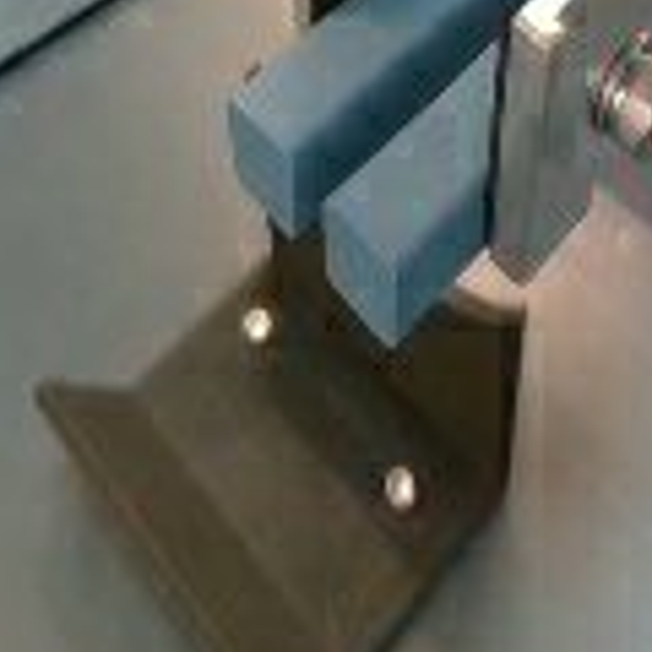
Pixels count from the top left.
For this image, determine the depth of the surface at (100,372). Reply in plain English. Measured from the camera, the surface at (100,372) is 33.6 centimeters away.
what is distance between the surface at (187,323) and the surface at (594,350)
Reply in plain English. The actual distance between the surface at (187,323) and the surface at (594,350) is close to 16.0 centimeters.
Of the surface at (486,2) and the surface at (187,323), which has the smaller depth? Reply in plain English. Depth-wise, of the surface at (486,2) and the surface at (187,323), the nearer is the surface at (486,2).
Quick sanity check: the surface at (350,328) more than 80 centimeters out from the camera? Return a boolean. false
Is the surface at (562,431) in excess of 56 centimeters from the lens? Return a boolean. false
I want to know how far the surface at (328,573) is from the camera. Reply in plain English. The distance from the camera to the surface at (328,573) is 28.0 centimeters.
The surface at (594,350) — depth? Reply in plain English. Relative to the camera, the surface at (594,350) sits at a depth of 31.8 centimeters.
